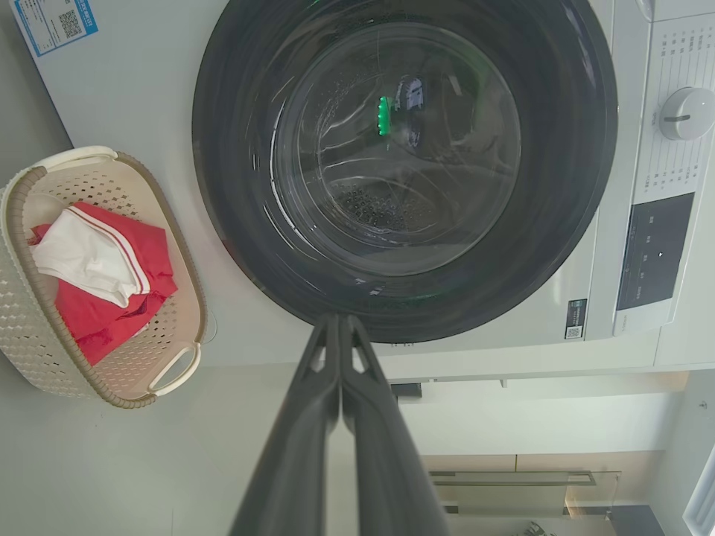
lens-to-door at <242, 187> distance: 45.4cm
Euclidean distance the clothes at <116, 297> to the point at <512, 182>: 50.2cm
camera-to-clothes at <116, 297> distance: 42.4cm
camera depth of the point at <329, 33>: 40.9cm
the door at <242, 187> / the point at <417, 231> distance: 23.7cm
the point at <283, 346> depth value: 57.6cm
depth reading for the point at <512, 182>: 45.3cm
